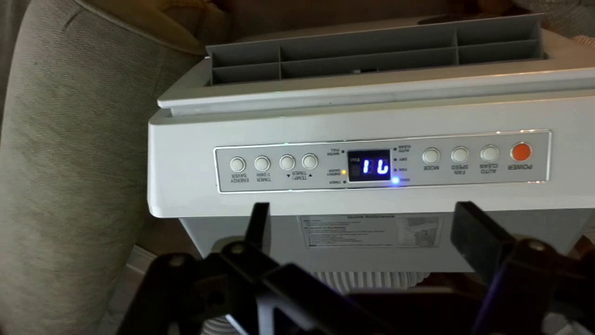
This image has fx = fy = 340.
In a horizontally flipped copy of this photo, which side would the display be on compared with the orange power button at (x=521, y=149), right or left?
right
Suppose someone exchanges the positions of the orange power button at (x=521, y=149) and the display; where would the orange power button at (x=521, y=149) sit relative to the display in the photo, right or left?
left
